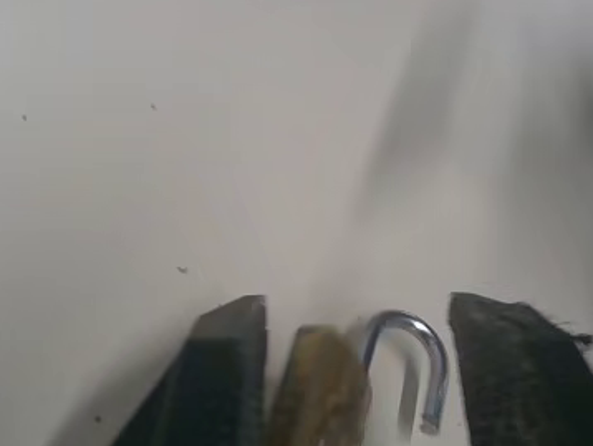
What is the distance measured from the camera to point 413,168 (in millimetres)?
182

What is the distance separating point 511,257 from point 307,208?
0.212ft

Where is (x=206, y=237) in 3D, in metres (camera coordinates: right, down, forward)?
(-0.018, 0.003, 0.132)

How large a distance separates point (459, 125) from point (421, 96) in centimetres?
1.5

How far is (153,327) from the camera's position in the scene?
0.12 meters

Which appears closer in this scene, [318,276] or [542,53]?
[318,276]

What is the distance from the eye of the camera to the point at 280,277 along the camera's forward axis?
13.5 centimetres

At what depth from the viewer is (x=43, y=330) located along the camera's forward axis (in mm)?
105

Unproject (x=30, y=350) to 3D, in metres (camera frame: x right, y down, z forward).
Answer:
(-0.042, 0.020, 0.102)

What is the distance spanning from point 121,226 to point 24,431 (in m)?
0.04

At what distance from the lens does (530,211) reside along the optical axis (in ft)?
0.66

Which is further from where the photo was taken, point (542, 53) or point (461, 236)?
point (542, 53)

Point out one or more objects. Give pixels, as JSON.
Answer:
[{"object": "thin silver shackle", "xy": [439, 382]}]

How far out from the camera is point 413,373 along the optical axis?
0.14m

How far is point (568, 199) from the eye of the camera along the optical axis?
21.6 centimetres

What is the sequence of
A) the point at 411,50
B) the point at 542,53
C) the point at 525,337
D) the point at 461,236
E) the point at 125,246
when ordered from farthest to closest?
the point at 542,53, the point at 411,50, the point at 461,236, the point at 125,246, the point at 525,337

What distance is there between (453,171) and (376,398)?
87 mm

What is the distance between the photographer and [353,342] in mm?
132
